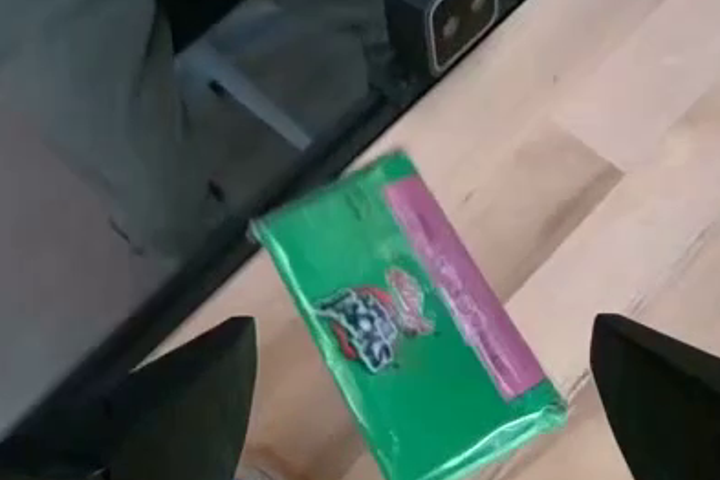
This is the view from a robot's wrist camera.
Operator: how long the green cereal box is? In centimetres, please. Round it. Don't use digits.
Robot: seven centimetres
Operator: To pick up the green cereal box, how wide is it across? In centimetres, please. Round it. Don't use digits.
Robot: four centimetres
